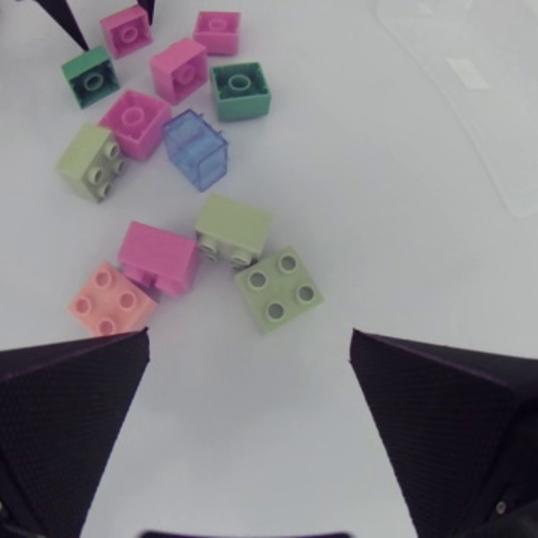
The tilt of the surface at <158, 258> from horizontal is 2°.
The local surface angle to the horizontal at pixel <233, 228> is 9°.
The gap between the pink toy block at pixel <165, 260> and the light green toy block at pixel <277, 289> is 18 mm.
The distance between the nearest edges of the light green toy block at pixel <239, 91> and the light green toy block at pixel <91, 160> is 58 mm.
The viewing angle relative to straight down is 15°.
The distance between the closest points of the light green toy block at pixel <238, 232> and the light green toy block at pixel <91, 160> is 56 mm.
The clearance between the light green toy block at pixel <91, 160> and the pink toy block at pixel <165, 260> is 36 mm.
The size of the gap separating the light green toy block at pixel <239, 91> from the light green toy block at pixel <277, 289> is 89 mm.
